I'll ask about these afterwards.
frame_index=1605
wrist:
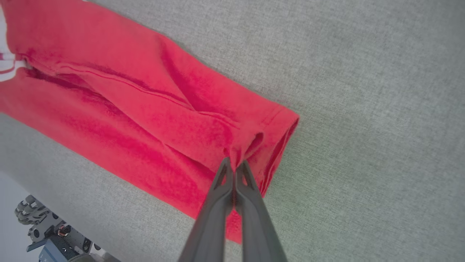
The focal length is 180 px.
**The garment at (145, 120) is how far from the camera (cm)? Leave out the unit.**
15.3

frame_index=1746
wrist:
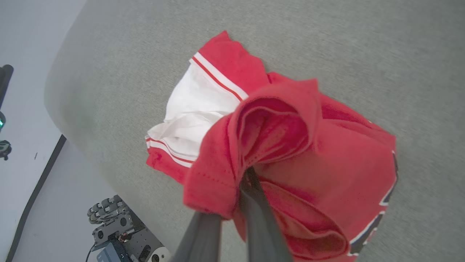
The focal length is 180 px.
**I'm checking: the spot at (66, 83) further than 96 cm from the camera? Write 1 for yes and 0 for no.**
0

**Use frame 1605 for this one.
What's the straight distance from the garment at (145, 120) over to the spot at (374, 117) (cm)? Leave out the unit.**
18.3

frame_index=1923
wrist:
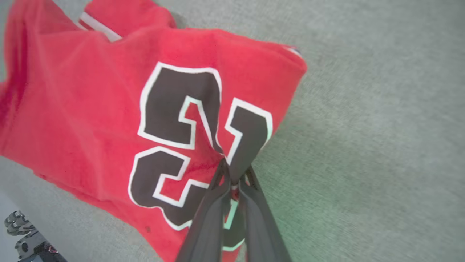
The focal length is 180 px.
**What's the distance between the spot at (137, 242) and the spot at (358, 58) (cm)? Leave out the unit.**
23.7

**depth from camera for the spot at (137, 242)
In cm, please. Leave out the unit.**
15.8

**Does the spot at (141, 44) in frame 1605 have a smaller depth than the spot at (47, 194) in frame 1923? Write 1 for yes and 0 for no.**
1

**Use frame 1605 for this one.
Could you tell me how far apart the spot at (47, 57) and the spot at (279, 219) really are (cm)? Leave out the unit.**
27.7

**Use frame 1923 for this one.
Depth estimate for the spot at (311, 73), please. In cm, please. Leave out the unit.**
13.5

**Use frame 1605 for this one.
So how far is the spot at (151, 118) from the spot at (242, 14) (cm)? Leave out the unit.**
11.9

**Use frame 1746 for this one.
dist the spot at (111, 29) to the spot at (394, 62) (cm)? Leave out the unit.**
48.1

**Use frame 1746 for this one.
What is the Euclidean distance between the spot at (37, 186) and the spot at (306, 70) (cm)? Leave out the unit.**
166.0

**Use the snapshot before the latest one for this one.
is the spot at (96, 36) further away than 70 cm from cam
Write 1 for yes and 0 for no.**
0

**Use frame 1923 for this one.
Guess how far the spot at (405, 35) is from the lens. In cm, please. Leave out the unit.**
13.0

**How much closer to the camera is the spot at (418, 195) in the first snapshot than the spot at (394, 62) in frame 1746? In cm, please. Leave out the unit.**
4.6

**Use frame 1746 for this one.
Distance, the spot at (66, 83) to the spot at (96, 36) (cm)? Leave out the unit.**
12.9

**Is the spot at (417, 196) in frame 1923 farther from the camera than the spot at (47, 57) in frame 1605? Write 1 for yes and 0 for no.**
0

